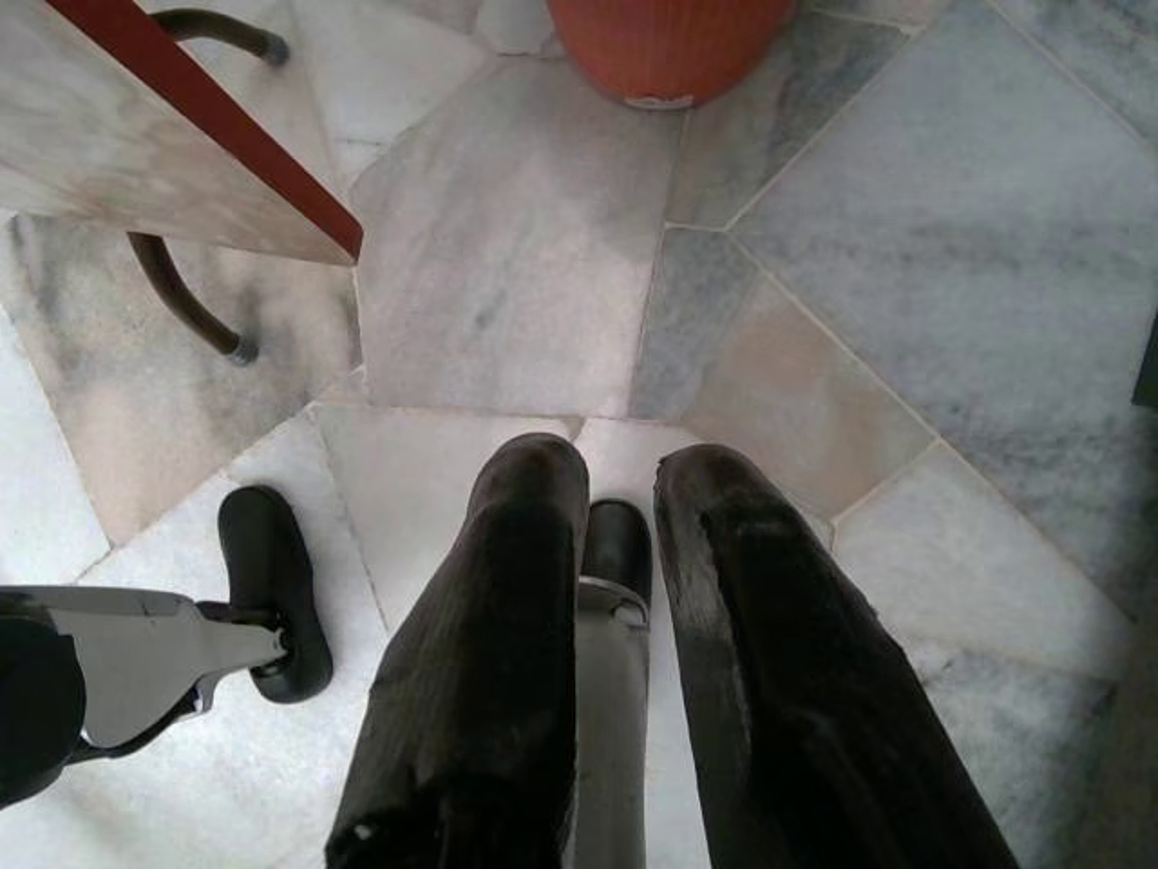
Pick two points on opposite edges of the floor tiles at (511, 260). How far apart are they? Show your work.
Real size ≈ 32.3 cm
Edges: (501, 411), (525, 58)
Size in pixels = √((525 - 501)² + (411 - 58)²) = 354 px
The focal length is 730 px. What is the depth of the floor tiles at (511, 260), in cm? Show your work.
Distance = focal length · real size / size in pixels = 730 · 32.3 / 354 = 66.6 cm
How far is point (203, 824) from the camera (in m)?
0.685
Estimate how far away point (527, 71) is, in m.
0.663
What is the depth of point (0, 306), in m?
0.698
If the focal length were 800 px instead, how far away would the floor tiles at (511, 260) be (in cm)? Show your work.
Distance = focal length · real size / size in pixels = 800 · 32.3 / 354 = 73.0 cm
